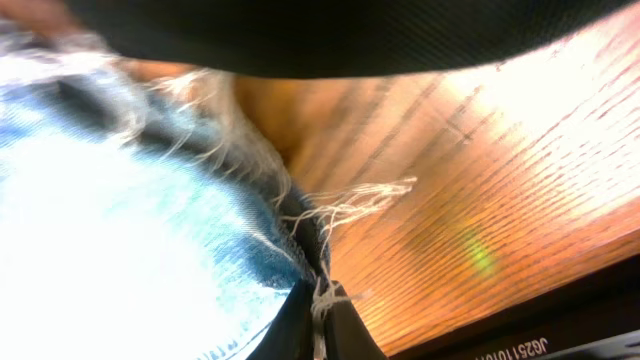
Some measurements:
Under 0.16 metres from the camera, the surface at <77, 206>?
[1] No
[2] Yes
2
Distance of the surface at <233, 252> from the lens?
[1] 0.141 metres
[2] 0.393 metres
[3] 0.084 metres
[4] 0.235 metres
1
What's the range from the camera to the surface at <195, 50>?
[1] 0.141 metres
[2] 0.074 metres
2
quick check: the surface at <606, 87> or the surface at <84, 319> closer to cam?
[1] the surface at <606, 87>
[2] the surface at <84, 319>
1
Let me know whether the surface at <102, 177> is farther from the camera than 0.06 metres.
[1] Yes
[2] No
1
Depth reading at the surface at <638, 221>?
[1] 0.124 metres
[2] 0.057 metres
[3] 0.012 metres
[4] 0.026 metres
1
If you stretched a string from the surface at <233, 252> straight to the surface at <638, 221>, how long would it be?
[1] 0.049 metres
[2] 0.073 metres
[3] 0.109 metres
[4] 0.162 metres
4
